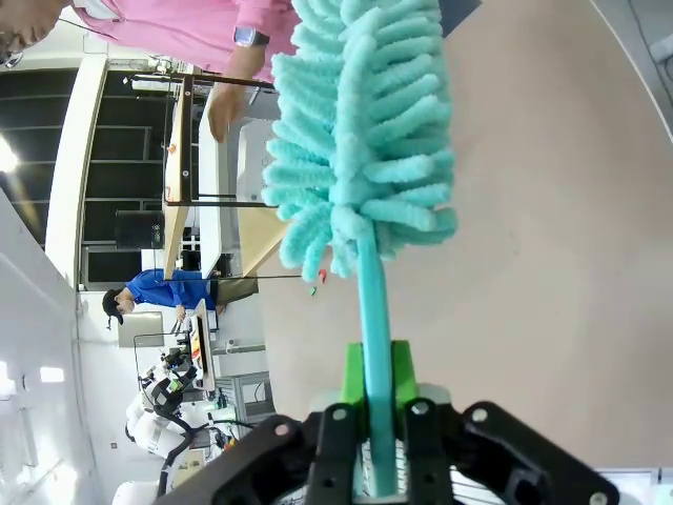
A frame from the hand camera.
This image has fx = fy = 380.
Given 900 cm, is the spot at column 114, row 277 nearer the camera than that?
Yes.

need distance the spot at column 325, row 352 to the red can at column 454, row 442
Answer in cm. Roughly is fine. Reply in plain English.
I don't see any red can in this image.

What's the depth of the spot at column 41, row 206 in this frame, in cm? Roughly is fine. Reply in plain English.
Estimated at 431 cm.

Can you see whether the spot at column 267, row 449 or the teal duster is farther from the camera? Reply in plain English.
I think the teal duster.

